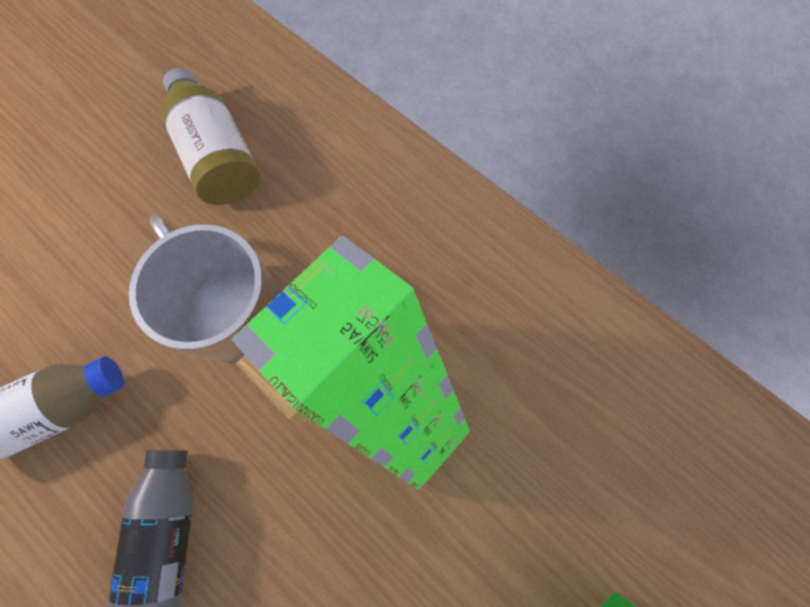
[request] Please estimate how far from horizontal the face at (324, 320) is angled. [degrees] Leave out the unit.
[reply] 17
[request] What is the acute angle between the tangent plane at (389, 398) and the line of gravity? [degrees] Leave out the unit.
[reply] 17
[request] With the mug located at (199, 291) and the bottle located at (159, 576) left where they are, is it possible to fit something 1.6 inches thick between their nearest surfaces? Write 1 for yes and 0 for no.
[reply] 1
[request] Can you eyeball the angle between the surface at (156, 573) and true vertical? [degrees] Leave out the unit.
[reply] 52
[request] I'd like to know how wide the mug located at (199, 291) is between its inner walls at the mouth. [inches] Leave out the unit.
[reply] 3.5
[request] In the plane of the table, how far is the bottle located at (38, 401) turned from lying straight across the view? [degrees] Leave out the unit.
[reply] 27
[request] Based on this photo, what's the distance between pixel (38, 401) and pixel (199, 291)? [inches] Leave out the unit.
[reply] 5.7
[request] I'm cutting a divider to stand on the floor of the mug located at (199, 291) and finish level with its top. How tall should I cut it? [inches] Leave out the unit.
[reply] 3.0
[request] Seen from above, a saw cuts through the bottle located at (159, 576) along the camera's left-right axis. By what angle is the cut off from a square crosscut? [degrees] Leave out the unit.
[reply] 1
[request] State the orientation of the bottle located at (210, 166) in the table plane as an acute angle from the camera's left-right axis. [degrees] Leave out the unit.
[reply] 62
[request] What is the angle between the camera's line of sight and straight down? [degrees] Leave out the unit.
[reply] 17
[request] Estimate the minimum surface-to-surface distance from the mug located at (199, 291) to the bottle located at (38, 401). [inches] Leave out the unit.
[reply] 2.1
